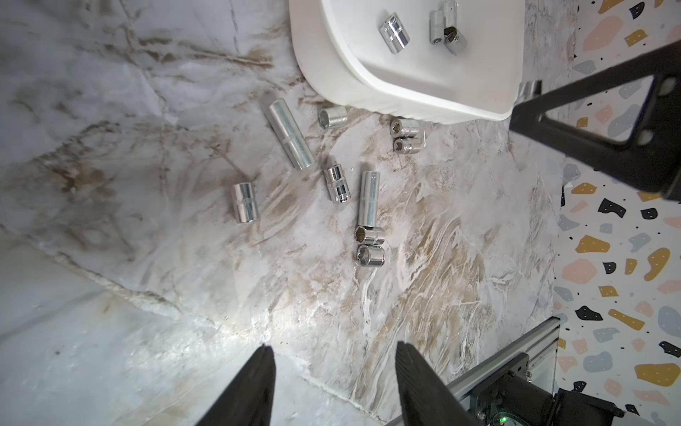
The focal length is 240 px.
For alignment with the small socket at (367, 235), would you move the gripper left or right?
Confirmed: right.
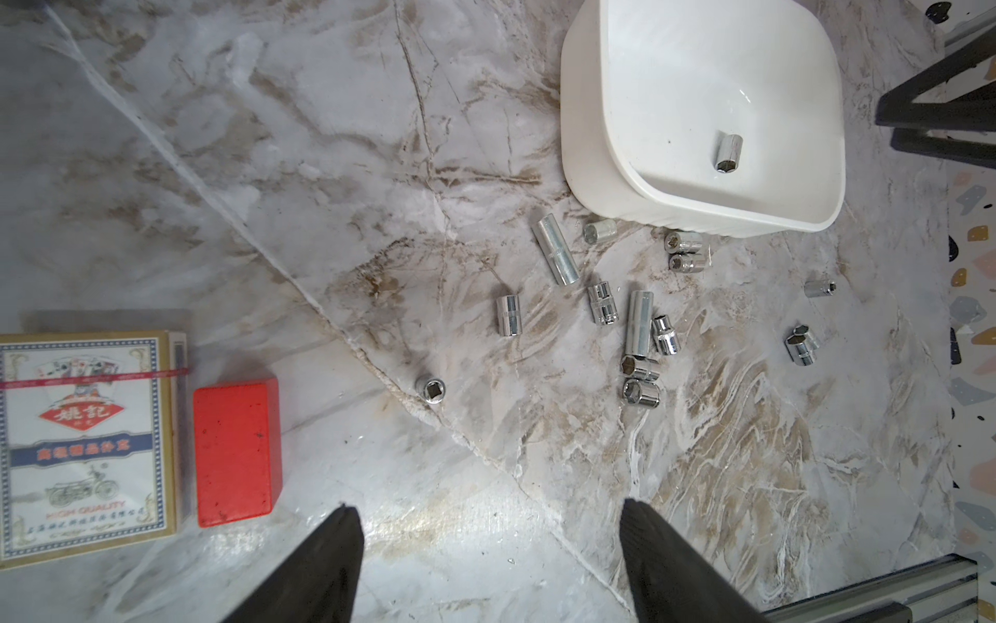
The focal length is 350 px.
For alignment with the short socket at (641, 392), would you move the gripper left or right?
Confirmed: right.
